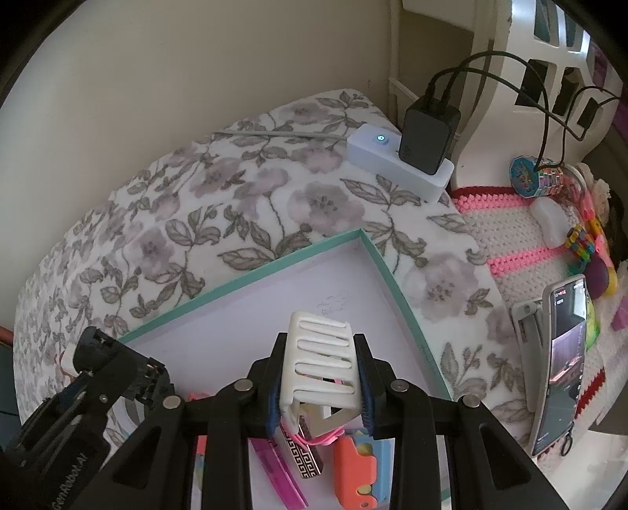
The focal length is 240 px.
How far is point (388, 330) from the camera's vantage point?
0.599 feet

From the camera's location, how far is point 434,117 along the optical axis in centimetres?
14.4

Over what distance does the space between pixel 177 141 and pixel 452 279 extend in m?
0.47

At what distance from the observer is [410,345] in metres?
0.17

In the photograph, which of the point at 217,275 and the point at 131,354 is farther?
the point at 217,275

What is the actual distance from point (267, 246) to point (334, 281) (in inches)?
2.89

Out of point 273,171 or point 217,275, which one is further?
point 273,171

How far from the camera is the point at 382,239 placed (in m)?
0.21

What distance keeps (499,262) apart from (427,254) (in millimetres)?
92

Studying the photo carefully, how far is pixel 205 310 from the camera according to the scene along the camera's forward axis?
0.658 feet

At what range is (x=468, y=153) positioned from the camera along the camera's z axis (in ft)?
0.64

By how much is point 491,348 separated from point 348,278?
5.72 inches

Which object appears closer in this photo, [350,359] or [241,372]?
[350,359]

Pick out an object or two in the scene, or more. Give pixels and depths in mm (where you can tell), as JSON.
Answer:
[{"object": "magenta strip", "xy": [275, 467], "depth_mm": 144}, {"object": "black charger", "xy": [428, 135], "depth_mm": 162}, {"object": "stand", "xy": [531, 353]}, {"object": "knitted mat", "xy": [522, 239], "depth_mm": 208}, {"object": "white power strip", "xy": [400, 165], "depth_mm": 210}, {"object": "patterned bar", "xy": [304, 455], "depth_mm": 137}]

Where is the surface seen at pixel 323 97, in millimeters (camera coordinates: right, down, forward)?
(9, -291, 314)

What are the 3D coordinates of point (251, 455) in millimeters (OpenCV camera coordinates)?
(-56, 150, 156)

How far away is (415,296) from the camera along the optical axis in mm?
191

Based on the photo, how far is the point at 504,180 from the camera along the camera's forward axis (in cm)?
22.3
